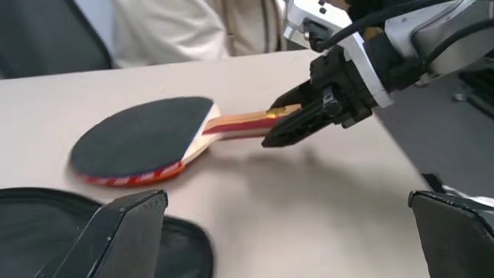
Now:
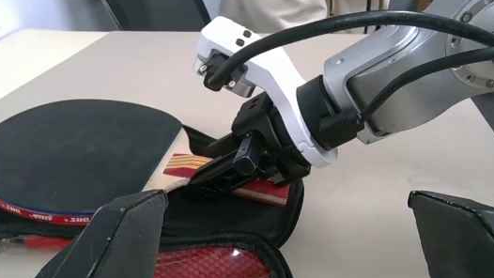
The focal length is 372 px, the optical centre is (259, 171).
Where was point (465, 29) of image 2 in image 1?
moved
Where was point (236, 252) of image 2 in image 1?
out of view
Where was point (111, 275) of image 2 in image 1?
on the gripper
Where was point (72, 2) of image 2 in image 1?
out of view
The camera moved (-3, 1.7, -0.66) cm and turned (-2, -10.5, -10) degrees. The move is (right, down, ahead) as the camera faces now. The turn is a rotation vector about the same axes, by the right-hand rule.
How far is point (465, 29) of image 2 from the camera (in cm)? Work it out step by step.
Match in image 1: it moved, so can't triangulate
Depth: about 17.0 cm
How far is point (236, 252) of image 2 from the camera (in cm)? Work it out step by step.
Match in image 1: out of view, so can't triangulate
Depth: about 25.0 cm
